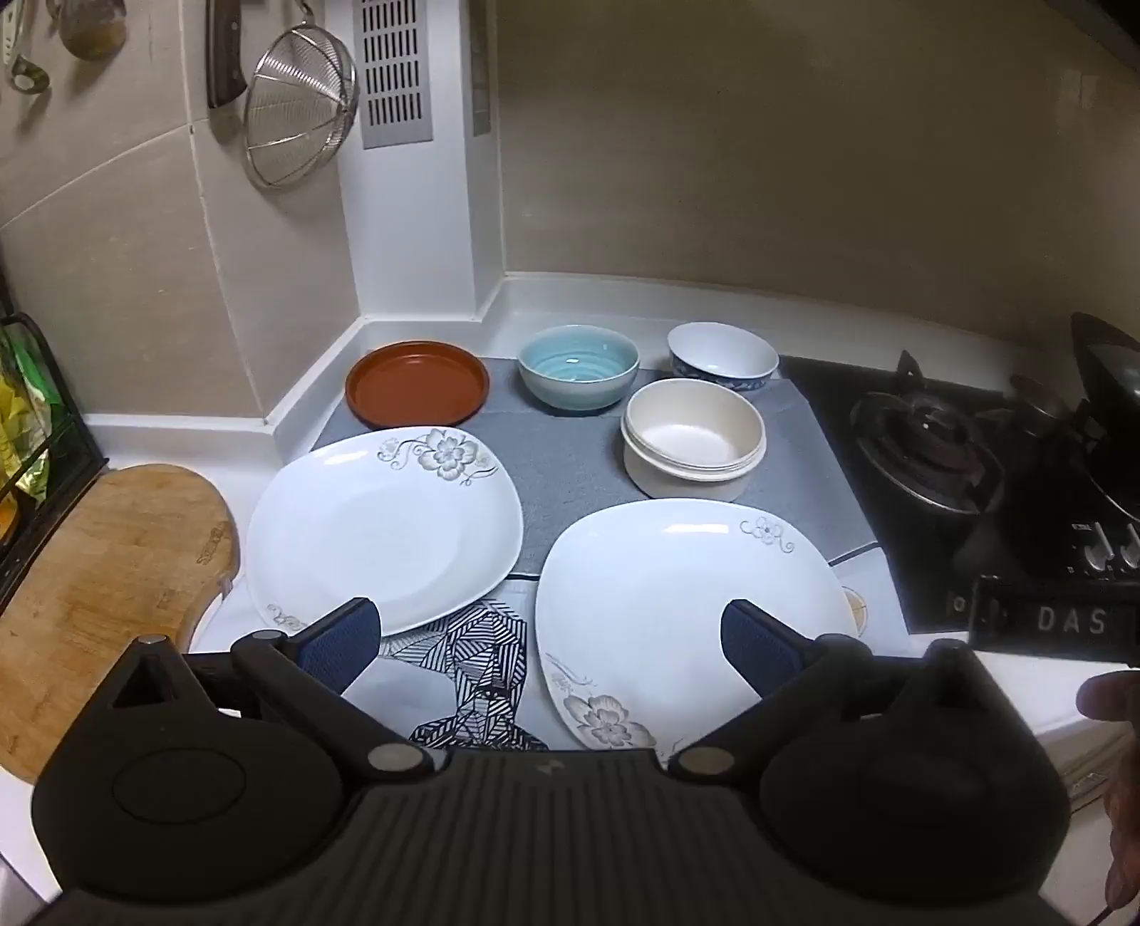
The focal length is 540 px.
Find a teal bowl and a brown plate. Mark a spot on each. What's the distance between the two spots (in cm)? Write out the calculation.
Teal bowl: at (563, 355), depth ≈ 54.9 cm
Brown plate: at (405, 384), depth ≈ 53.3 cm
Offset across the image ≈ 16.6 cm
Depth offset = 54.9 − 53.3 = 1.6 cm
Straight-line distance = √(offset across the image² + depth offset²) = √(16.6² + 1.6²) = 16.7 cm
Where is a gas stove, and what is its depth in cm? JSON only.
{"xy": [1003, 516], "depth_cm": 39.3}
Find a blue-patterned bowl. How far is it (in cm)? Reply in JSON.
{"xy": [714, 352], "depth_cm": 54.1}
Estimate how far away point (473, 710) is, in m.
0.28
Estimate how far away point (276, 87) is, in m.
0.29
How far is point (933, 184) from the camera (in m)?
0.50
